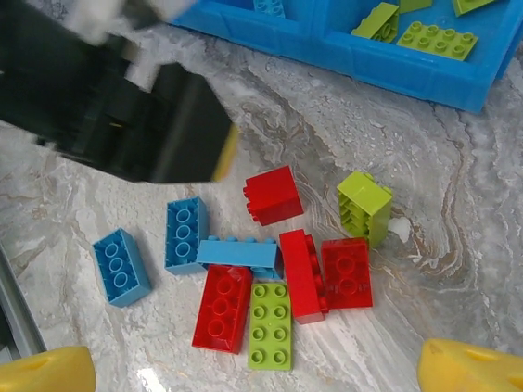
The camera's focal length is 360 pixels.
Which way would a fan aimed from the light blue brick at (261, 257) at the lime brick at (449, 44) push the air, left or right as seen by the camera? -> right
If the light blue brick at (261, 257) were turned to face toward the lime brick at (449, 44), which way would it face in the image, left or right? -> right
